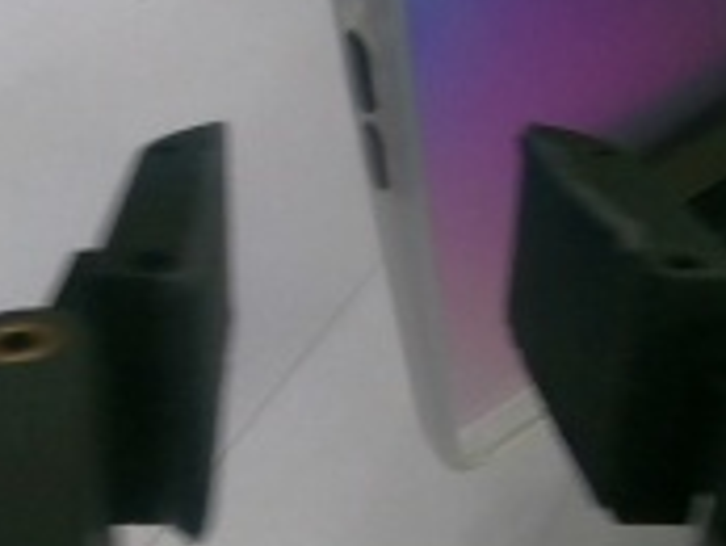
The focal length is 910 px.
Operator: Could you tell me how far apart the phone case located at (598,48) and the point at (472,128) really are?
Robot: 23 millimetres
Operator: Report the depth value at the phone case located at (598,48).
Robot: 131 millimetres
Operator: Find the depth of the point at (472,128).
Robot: 125 millimetres
